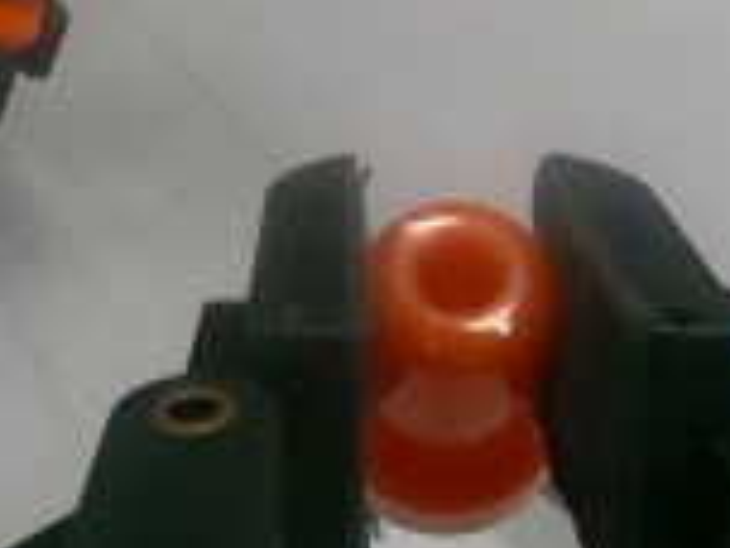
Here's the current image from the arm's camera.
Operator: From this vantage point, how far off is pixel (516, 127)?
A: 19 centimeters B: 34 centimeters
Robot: B
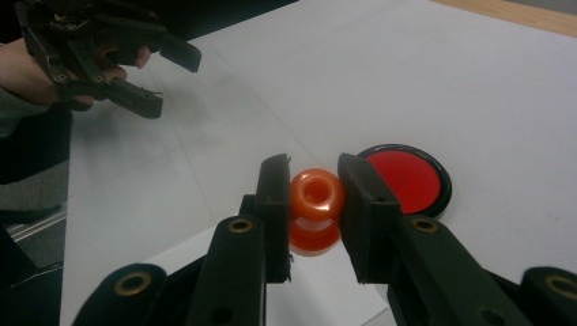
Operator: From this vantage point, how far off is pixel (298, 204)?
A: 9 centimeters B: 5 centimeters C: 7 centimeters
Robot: A
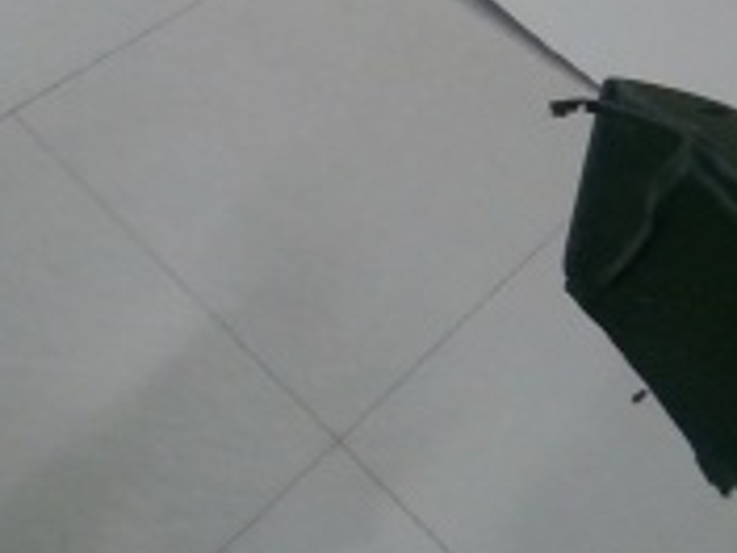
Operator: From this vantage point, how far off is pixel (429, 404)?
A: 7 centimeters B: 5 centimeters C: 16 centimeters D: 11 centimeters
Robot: C
